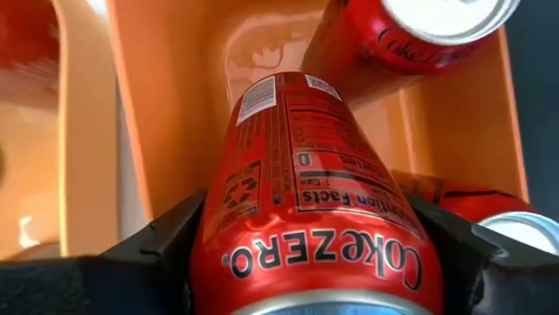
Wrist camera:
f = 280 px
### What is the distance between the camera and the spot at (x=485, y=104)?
162 mm

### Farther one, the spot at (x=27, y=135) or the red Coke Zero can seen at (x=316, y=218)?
The spot at (x=27, y=135)

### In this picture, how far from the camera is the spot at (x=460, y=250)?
73 mm

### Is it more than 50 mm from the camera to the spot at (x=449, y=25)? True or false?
True

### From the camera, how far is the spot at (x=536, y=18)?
156 mm

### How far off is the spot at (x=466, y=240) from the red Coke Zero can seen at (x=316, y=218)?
43 mm

